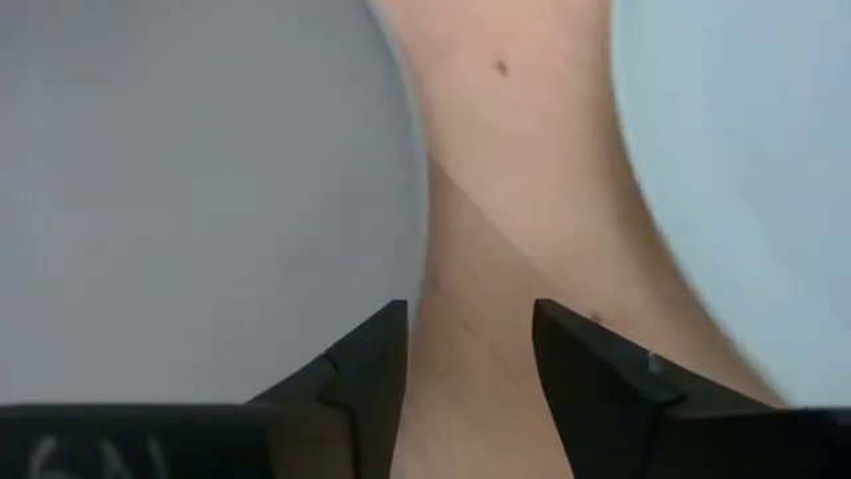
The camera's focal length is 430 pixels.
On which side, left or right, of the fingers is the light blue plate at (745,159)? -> right
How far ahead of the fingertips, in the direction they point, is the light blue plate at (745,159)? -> approximately 9 millimeters
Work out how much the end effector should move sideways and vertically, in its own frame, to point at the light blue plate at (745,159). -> right 67 millimeters, up 38 millimeters
